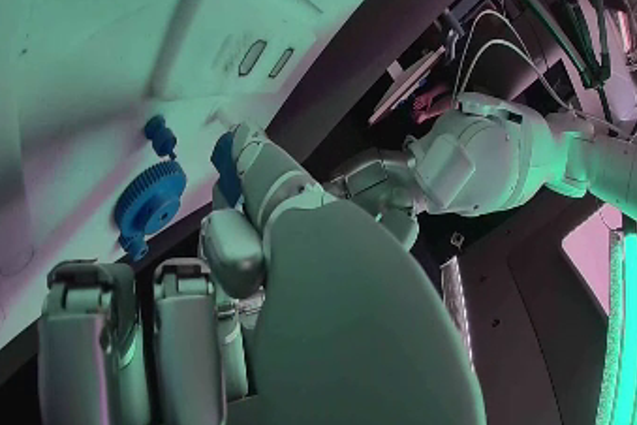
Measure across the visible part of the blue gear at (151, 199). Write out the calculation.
Physical size ≈ 6.3 cm
Edge pixels: (120, 240), (178, 165)
Size in the image = √((178 − 120)² + (240 − 165)²) = 95 px
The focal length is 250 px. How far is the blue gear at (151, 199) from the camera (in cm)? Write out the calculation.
Depth = focal length × physical size / size in the image = 250 × 6.3 / 95 = 16.6 cm
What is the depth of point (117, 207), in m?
0.15
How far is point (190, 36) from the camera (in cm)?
8.8
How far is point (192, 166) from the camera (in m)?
0.20
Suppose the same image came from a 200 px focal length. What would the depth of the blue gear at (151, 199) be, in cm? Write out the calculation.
Depth = focal length × physical size / size in the image = 200 × 6.3 / 95 = 13.3 cm
